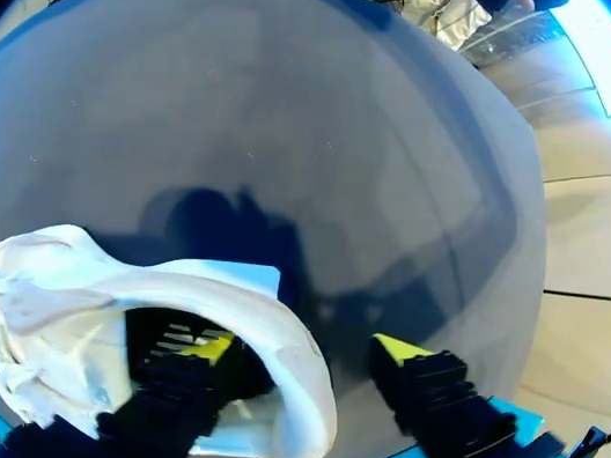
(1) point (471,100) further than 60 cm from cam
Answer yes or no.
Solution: No
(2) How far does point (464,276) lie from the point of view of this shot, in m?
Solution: Approx. 0.244 m
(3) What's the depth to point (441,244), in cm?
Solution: Approx. 23.0 cm
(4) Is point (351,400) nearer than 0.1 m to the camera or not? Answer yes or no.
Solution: No
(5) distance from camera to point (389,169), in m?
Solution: Approx. 0.211 m
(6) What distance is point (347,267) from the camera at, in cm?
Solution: Approx. 19.1 cm
